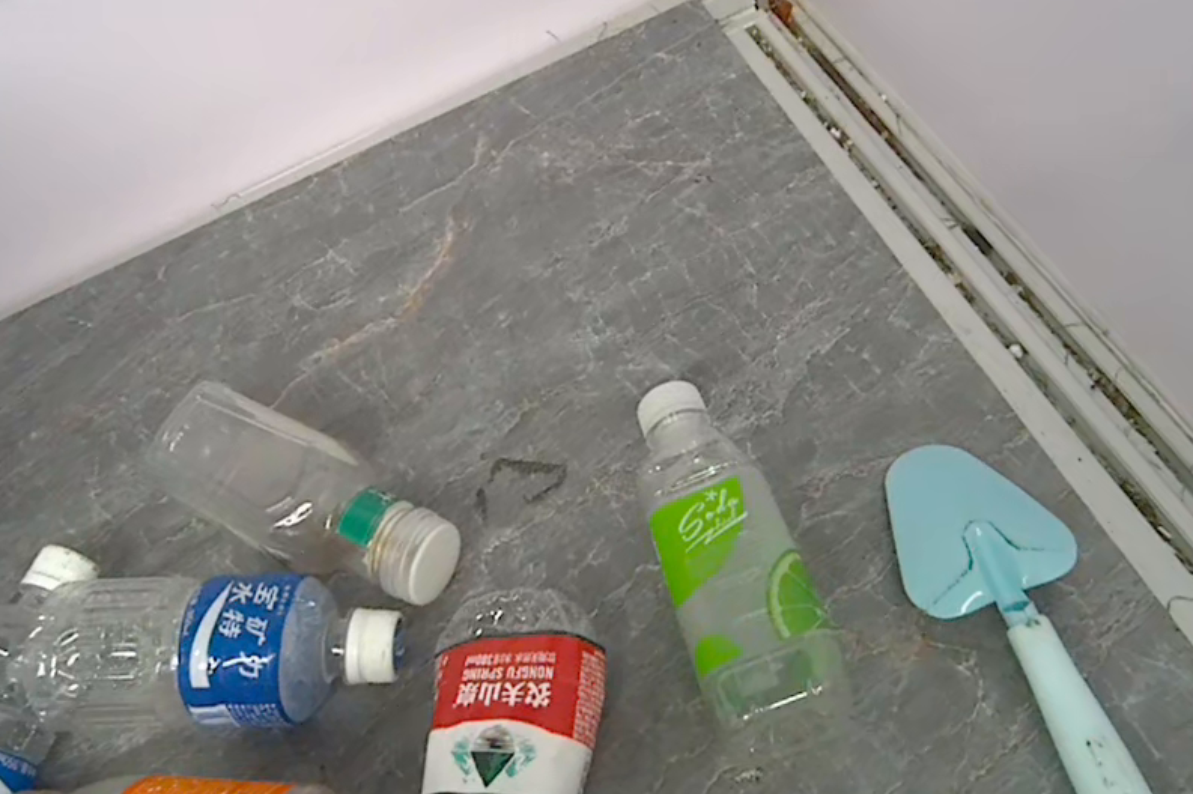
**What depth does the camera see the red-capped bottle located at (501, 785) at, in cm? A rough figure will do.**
The depth is 38 centimetres.

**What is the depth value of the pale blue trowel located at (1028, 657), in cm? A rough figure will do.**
Around 40 centimetres.

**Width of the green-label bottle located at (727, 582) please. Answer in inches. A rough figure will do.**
The green-label bottle located at (727, 582): about 2 inches.

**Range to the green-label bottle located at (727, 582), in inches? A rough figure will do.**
The depth is 16 inches.

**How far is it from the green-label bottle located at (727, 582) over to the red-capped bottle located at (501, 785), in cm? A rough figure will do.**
roughly 11 centimetres

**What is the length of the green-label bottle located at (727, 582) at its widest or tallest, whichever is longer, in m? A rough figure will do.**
close to 0.16 metres

